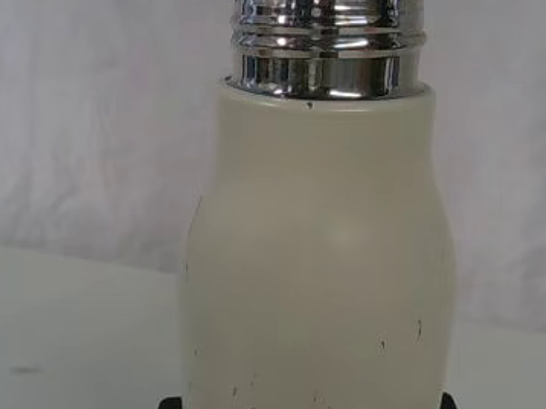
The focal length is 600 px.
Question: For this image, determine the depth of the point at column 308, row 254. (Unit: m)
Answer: about 0.115 meters

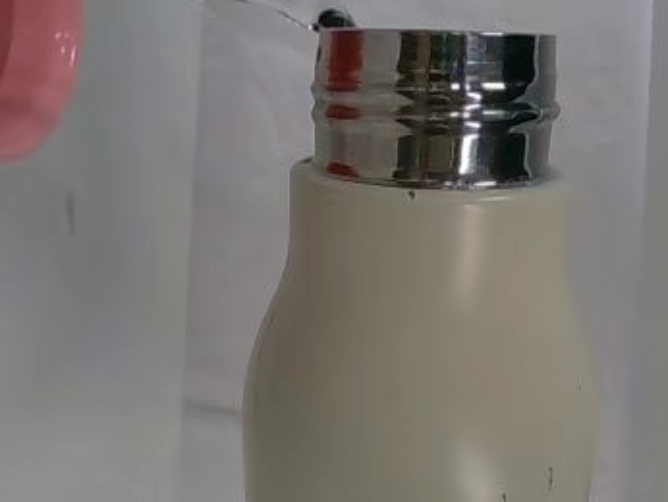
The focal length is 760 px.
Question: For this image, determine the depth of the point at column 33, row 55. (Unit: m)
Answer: about 0.155 meters

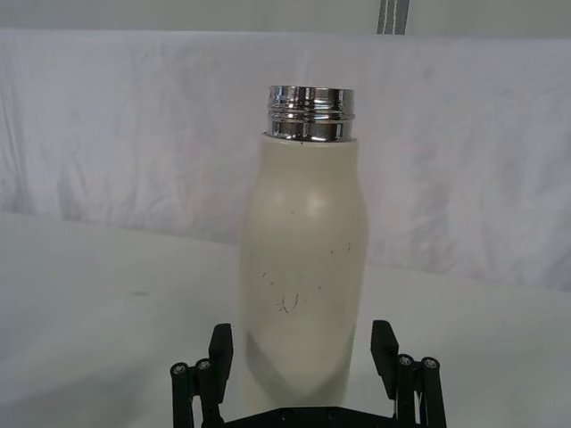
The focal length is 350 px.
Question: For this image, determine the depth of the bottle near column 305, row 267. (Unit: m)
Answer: about 0.139 meters

